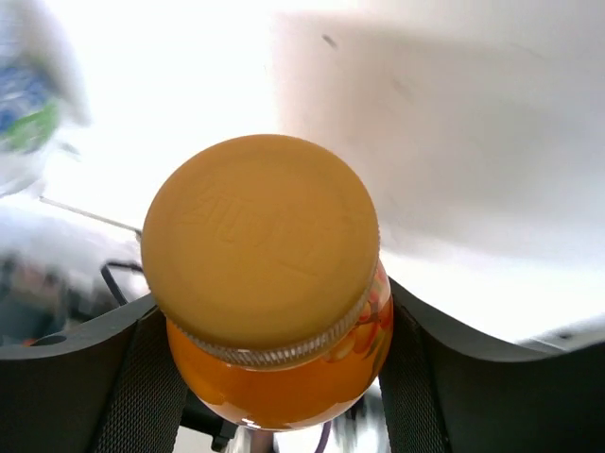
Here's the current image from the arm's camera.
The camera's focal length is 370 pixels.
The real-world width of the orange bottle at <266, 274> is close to 1.7 in.
